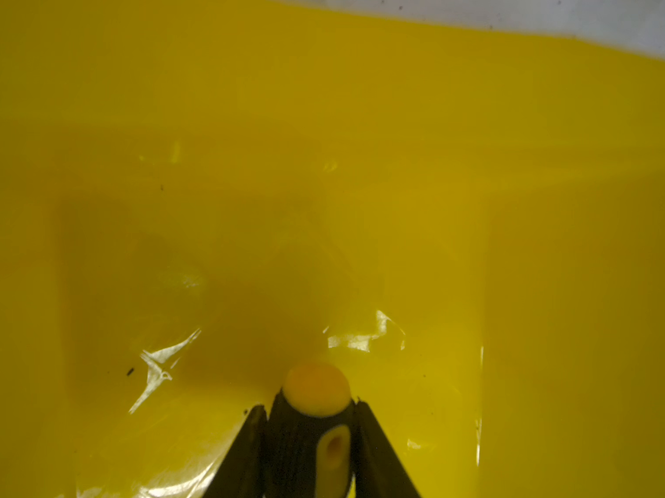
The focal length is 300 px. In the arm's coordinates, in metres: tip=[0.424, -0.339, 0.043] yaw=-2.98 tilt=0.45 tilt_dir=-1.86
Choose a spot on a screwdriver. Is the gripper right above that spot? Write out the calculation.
Screwdriver: at (311, 438)
Where the gripper would land: (310, 425)
Gap right in the image ~ -0.003 m
Gap up in the image ~ 0.010 m, ignoring height (the point only appears below the landing spot because of the viewpoint)
Image right, in the arm's axes = (cos(yaw), sin(yaw)) = (cos(-2.98), sin(-2.98)) = (-0.987, -0.161)
Image up, in the arm's axes = (-sin(yaw), cos(yaw)) = (0.161, -0.987)
Move = gap right * image right + gap up * image up = -0.003 * (-0.987, -0.161) + 0.010 * (0.161, -0.987) = (0.005, -0.009) m
New position = tip + move = (0.424, -0.339) + (0.005, -0.009) = (0.429, -0.348) m
Distance to move = sqrt(0.005**2 + (-0.009)**2) = 0.010 m
Lined up (within 0.02 m)? 0.010 < 0.02, so yes
